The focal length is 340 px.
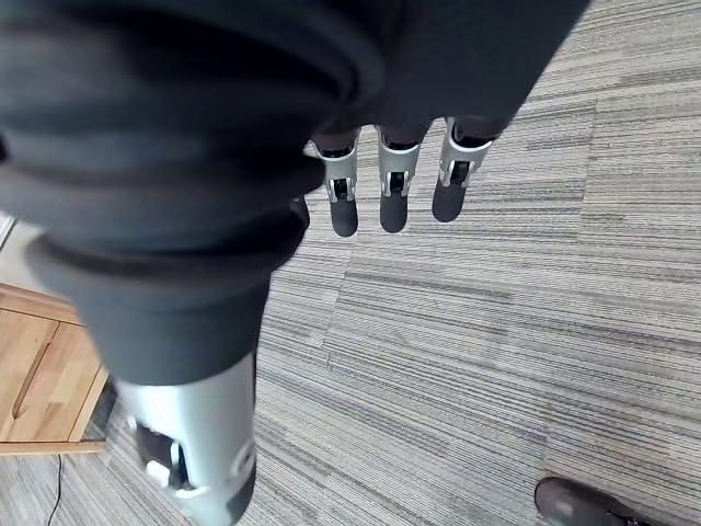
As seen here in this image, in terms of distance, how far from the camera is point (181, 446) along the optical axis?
0.240 ft

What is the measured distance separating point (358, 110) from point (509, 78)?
0.109ft

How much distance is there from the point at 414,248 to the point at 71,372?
974 mm

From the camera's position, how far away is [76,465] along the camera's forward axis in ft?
3.529

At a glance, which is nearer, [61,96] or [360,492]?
[61,96]

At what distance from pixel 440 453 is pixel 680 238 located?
450 mm

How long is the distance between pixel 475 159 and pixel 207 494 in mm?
139

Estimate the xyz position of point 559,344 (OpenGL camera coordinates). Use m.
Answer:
(0.325, -0.094, -0.501)

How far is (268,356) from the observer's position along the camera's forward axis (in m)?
0.817

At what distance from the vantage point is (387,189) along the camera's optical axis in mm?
168

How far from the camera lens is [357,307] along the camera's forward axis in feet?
2.370

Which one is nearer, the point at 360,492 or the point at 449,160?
the point at 449,160

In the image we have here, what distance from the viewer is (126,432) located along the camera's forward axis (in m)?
0.986

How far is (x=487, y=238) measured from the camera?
61.0 centimetres

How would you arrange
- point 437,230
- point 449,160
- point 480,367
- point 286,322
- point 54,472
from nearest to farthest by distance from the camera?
1. point 449,160
2. point 480,367
3. point 437,230
4. point 286,322
5. point 54,472

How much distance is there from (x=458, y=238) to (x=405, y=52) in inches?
24.50

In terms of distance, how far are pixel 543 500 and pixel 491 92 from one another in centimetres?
54.2

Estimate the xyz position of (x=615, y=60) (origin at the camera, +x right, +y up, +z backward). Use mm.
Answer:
(484, 377, -590)

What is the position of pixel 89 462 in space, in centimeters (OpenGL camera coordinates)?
(-73.4, -55.0, -103.8)

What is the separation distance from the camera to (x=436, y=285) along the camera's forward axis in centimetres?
63.5

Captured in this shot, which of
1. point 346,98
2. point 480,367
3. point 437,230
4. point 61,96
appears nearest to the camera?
point 61,96

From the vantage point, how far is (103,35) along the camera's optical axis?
39 mm

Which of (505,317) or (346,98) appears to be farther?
(505,317)
